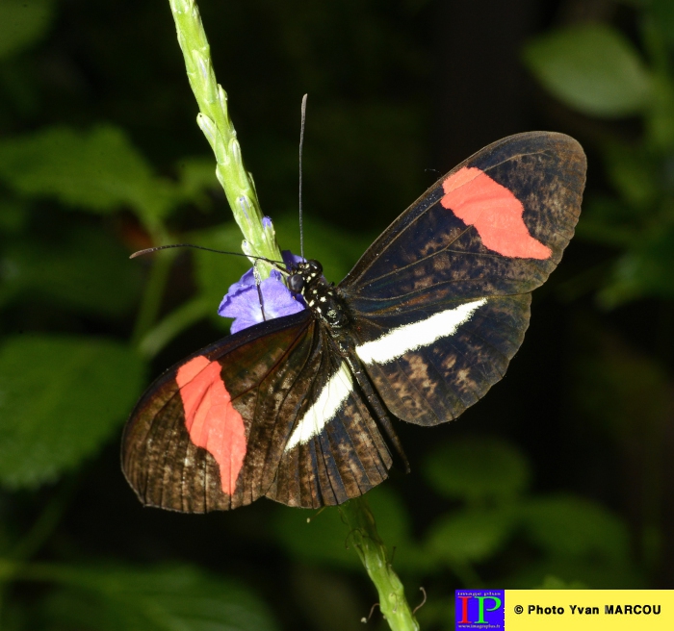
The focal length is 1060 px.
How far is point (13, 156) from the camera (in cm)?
19.8
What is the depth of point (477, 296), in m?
0.130
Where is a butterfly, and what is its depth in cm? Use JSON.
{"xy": [365, 343], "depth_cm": 13.3}
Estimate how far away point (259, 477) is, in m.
0.119
